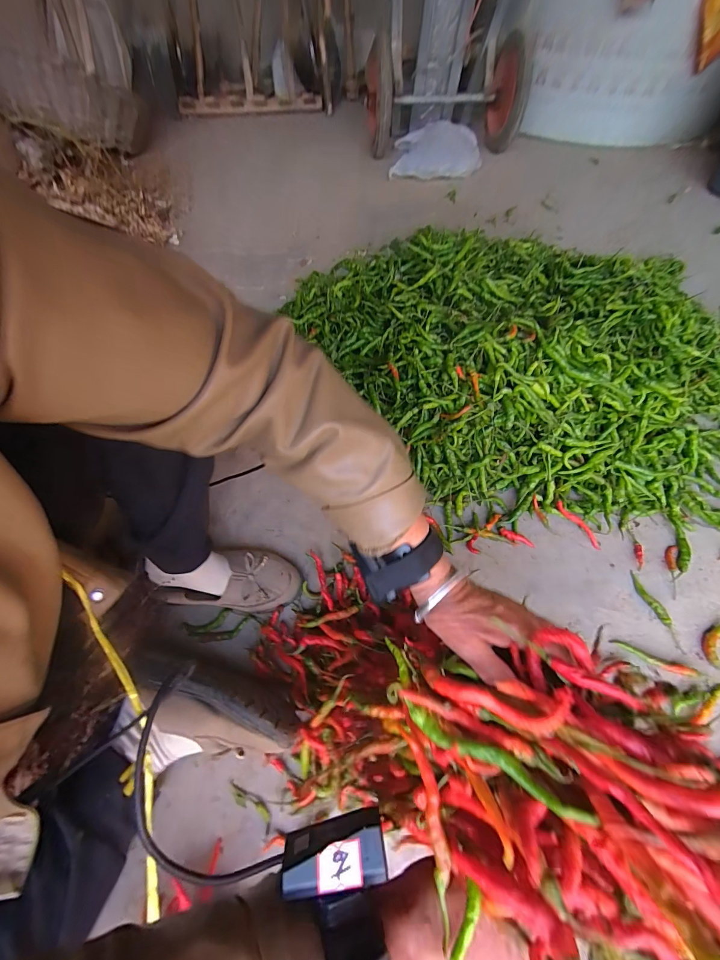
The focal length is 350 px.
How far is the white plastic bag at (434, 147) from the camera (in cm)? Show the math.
Edges: (389, 169), (481, 163)
True span ≈ 33.2 cm
Span in the image = √((481 - 389)² + (169 - 163)²) = 92 px
Depth = focal length · true span / span in the image = 350 · 33.2 / 92 = 126.3 cm
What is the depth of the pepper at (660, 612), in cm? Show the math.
Edges: (630, 575), (682, 647)
True span ≈ 13.0 cm
Span in the image = √((682 - 630)² + (647 - 575)²) = 89 px
Depth = focal length · true span / span in the image = 350 · 13.0 / 89 = 51.1 cm
